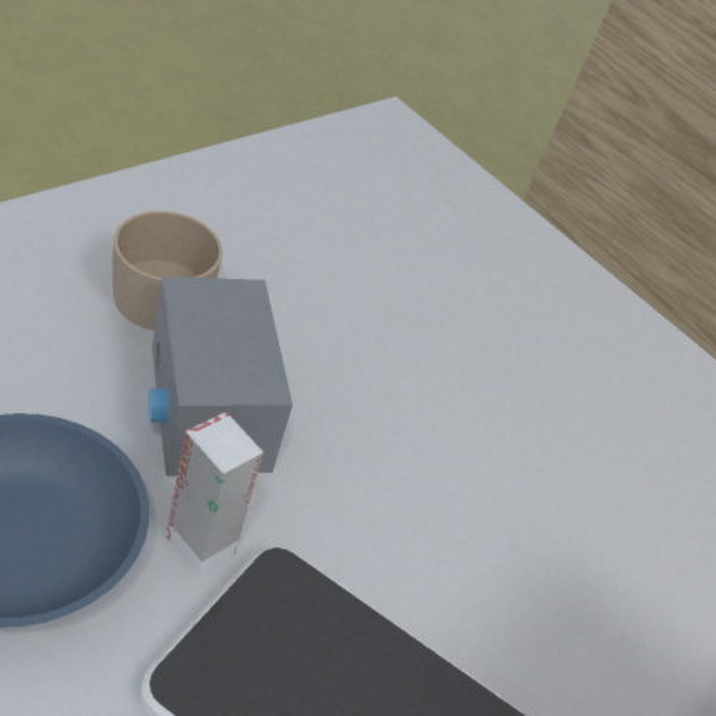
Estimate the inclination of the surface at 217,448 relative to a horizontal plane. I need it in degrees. 1
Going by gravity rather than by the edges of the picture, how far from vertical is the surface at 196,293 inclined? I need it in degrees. 90
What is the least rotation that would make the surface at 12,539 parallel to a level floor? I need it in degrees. 0
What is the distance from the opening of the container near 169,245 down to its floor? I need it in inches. 1.0
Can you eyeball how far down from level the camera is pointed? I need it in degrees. 44
